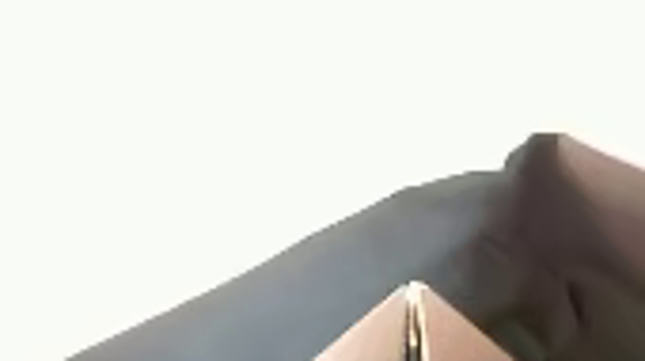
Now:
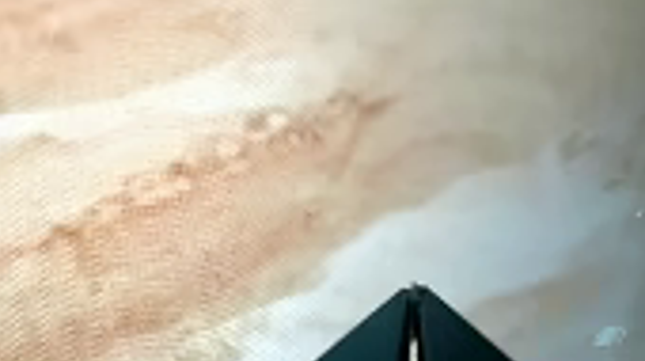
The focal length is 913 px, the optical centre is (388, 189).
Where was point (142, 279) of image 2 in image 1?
out of view
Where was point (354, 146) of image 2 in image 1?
out of view
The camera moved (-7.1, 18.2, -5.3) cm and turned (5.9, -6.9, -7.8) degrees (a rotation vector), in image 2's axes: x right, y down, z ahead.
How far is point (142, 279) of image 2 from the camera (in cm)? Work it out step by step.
Same point in image 1: out of view, so can't triangulate
Estimated depth ≈ 31.8 cm
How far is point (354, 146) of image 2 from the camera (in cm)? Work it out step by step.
Same point in image 1: out of view, so can't triangulate
Estimated depth ≈ 34.8 cm
